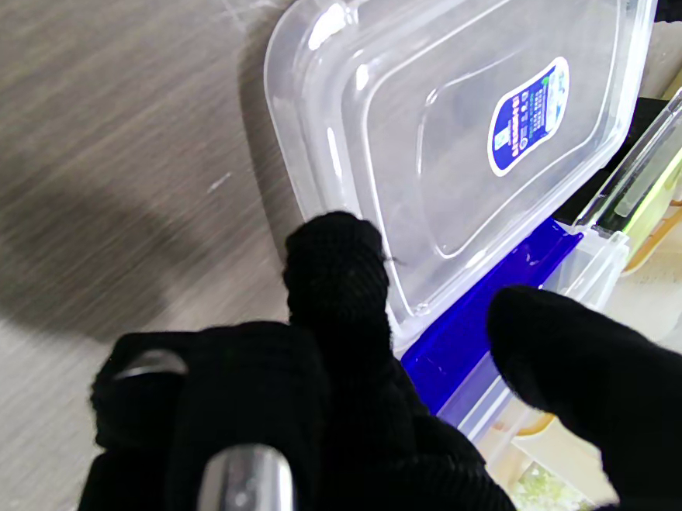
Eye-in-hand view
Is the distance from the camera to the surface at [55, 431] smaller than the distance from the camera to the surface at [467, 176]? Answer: Yes
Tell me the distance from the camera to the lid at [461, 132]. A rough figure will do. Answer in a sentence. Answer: The range from the camera to the lid at [461, 132] is 7 in.
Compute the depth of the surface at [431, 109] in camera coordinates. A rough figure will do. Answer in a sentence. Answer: Measured from the camera, the surface at [431, 109] is 7 in away.
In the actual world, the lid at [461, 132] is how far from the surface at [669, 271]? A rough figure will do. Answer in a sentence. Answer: The 3D distance between the lid at [461, 132] and the surface at [669, 271] comes to 24 in.
